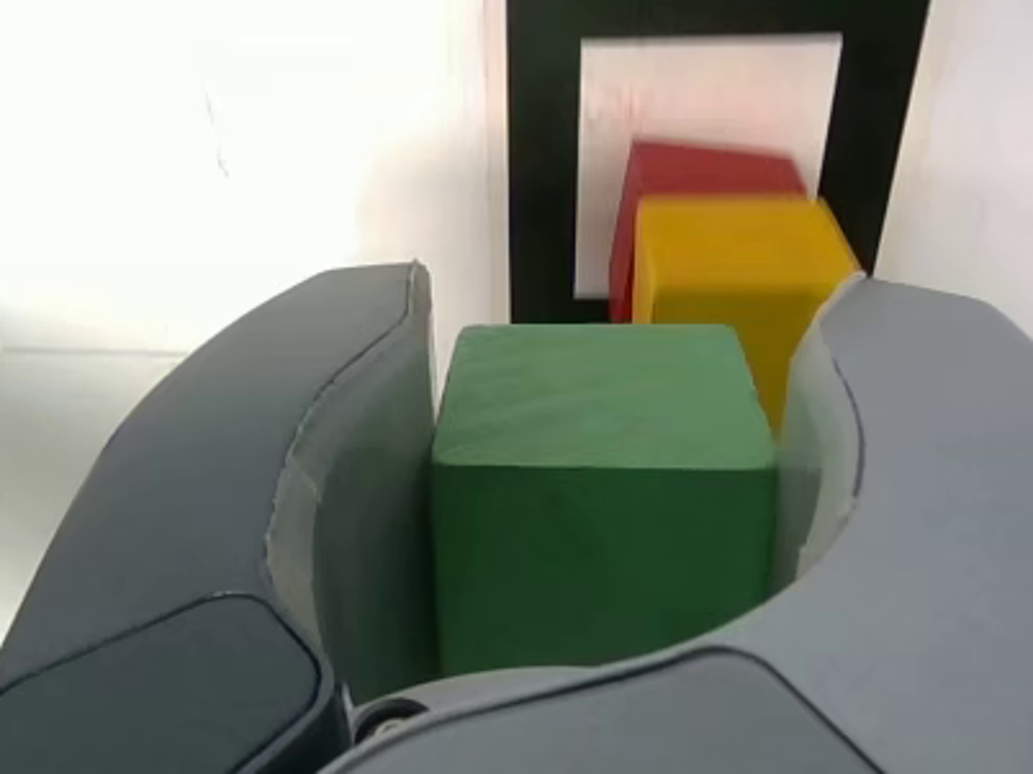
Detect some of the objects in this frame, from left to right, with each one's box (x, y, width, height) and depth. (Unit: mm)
- red cube: [609, 139, 198, 182], 244 mm
- yellow cube: [632, 195, 226, 237], 194 mm

